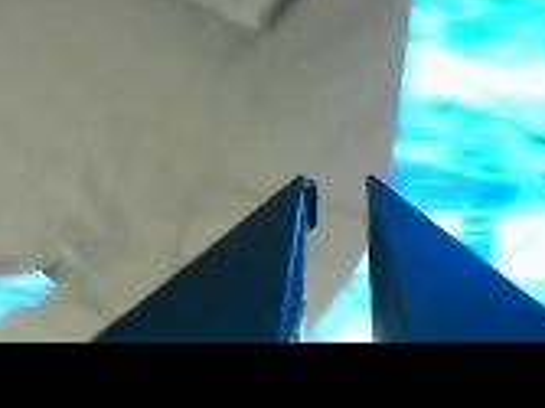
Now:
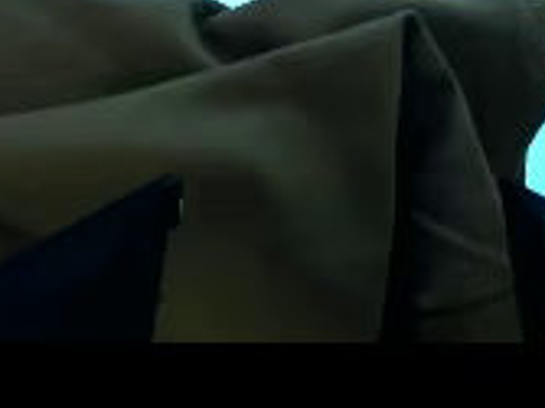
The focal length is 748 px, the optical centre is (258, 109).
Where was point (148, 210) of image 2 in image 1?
on the gripper
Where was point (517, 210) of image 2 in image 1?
on the gripper
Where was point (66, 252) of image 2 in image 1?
on the gripper
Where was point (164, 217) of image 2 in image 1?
on the gripper
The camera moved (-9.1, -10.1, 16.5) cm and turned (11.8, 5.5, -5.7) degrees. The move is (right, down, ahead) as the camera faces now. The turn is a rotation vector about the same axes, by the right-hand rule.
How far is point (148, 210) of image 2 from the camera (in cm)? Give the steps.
Match in image 1: it moves with the camera, so can't triangulate
Depth by eye ≈ 14.5 cm
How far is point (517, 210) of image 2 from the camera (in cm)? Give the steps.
Match in image 1: it moves with the camera, so can't triangulate
Depth by eye ≈ 15.2 cm
